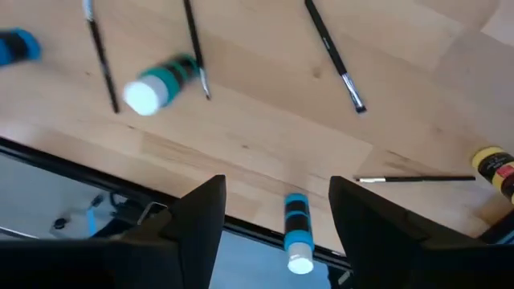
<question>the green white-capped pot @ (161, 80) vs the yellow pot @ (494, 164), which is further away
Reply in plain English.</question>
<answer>The yellow pot.</answer>
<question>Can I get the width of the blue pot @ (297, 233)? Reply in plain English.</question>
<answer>Somewhere near 32 mm.</answer>
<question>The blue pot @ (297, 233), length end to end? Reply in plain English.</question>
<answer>It comes to about 103 mm.</answer>
